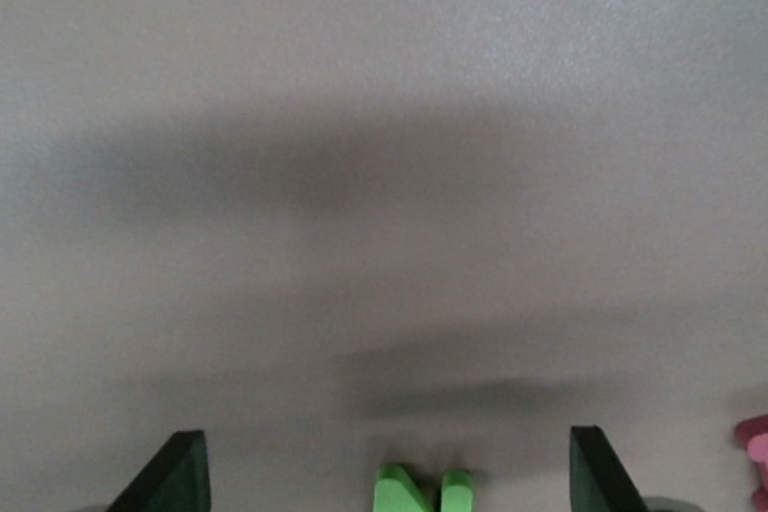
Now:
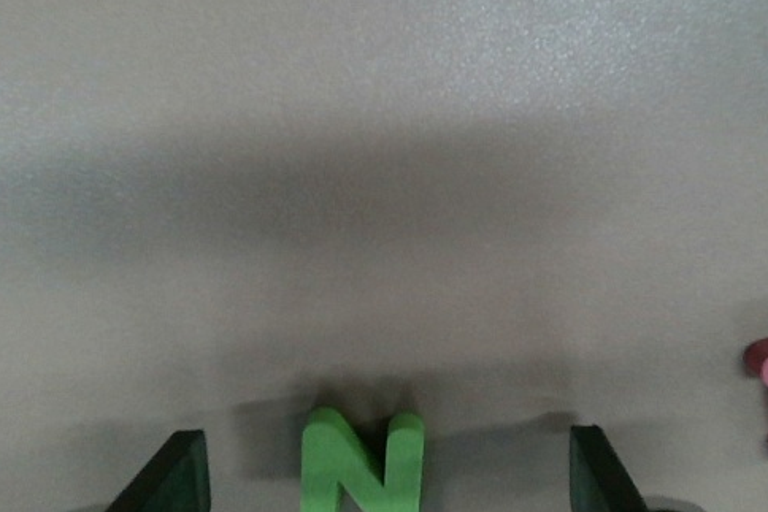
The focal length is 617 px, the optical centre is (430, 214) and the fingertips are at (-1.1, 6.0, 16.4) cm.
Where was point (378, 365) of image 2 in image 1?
[435, 432]
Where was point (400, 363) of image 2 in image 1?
[452, 428]
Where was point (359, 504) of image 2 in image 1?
out of view
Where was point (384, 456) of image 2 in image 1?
[439, 504]
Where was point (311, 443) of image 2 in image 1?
[381, 494]
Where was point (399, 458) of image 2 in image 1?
[452, 506]
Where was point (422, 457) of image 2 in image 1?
[471, 506]
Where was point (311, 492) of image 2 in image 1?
out of view
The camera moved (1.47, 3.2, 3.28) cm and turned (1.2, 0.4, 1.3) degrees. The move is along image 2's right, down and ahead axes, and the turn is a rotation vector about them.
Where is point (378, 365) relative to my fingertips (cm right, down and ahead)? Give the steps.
Same point in image 1: (435, 432)
Lens distortion: small
Corrected for the turn = (435, 432) rotated by (-1.2, -0.4, -1.3) degrees = (436, 447)
Disparity in y = 447 - 365 = 82 px
Pixels from centre = 447 - 214 = 233 px
Depth = (focal length × move down - pixels from centre × move ahead) / disparity = (617 × 3.2 - 233 × 3.28) / 82 = (1974.4 - 764.24) / 82 = 1210.16 / 82 = 14.8 cm
Right of the camera = (x - centre x) × depth / focal length = (378 - 430) × 14.8 / 617 = -1.2 cm
Down from the camera = (y - centre y) × depth / focal length = (365 - 214) × 14.8 / 617 = 3.6 cm
Offset = (right, down, depth) - fingertips = (-1.2, 3.6, 14.8) - (-1.1, 6.0, 16.4) = (-0.1, -2.4, -1.6) cm
Would closing now pinch that exact spot? no
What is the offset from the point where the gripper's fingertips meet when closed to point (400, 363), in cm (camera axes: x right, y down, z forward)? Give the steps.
Same point in image 1: (452, 428)
Lens distortion: small
Corrected for the turn = (452, 428) rotated by (-1.2, -0.4, -1.3) degrees = (453, 442)
Disparity in y = 442 - 363 = 79 px
Pixels from centre = 442 - 214 = 228 px
Depth = (focal length × move down - pixels from centre × move ahead) / disparity = (617 × 3.2 - 228 × 3.28) / 79 = (1974.4 - 747.84) / 79 = 1226.56 / 79 = 15.5 cm
Right of the camera = (x - centre x) × depth / focal length = (400 - 430) × 15.5 / 617 = -0.8 cm
Down from the camera = (y - centre y) × depth / focal length = (363 - 214) × 15.5 / 617 = 3.7 cm
Offset = (right, down, depth) - fingertips = (-0.8, 3.7, 15.5) - (-1.1, 6.0, 16.4) = (0.3, -2.3, -0.9) cm
Would closing now pinch that exact spot? no
